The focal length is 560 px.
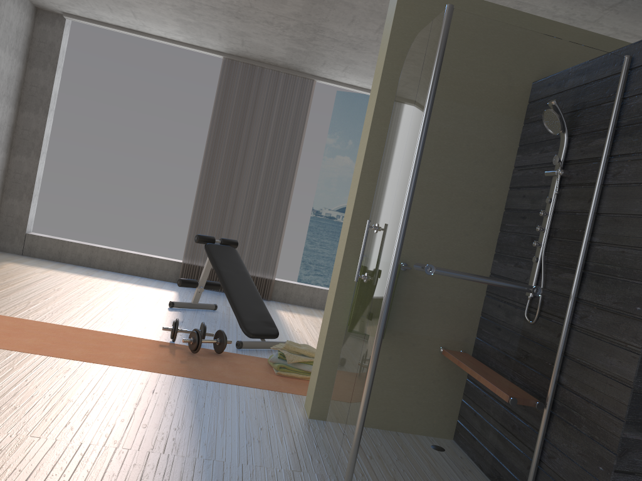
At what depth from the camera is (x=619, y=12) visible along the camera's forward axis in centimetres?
347

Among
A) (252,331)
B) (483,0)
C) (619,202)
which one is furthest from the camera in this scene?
(252,331)

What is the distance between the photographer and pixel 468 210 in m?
2.31

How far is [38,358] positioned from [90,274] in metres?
3.08

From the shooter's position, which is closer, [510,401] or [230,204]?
[510,401]

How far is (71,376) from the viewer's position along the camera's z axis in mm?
3043

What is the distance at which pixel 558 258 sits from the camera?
239cm

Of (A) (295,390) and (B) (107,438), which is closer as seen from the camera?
(B) (107,438)

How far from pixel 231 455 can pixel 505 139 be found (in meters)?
1.82

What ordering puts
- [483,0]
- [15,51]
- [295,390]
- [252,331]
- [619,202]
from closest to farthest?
[619,202] → [483,0] → [295,390] → [252,331] → [15,51]

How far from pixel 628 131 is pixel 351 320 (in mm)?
1481

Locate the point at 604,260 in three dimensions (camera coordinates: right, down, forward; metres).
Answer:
(1.17, 0.08, 2.30)

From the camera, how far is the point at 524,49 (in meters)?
2.29

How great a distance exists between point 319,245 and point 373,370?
35.5 metres

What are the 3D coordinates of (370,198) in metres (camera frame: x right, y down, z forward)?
(0.28, -0.23, 3.11)

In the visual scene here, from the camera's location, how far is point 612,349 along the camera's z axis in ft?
7.08

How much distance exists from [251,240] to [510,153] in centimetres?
468

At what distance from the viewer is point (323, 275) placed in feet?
124

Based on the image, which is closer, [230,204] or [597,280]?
[597,280]

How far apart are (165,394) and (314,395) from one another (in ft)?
2.70

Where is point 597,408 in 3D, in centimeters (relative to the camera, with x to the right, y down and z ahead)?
(108, 66, 217)

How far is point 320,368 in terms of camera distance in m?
3.14

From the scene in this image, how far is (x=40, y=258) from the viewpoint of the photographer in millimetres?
6400
